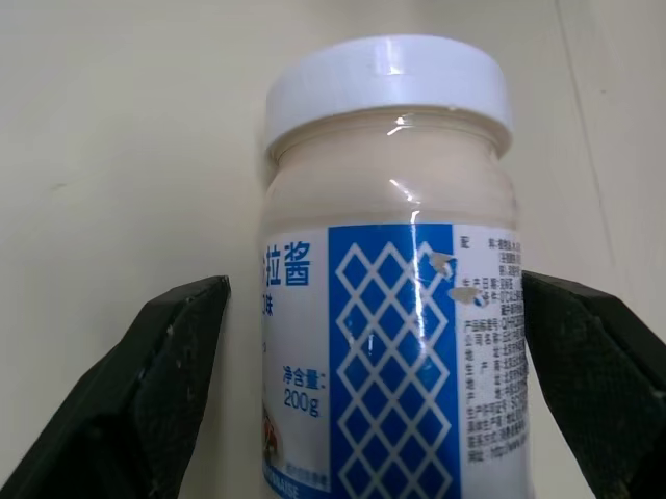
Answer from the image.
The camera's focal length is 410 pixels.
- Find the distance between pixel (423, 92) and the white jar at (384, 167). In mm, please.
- Roughly 16 mm.
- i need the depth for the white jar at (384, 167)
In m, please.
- It's 0.075 m away.
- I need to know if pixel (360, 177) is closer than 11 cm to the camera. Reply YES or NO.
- YES
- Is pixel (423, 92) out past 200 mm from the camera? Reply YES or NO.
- NO
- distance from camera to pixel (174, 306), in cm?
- 7.1 cm from the camera.
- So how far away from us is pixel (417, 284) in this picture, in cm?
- Roughly 7.0 cm.
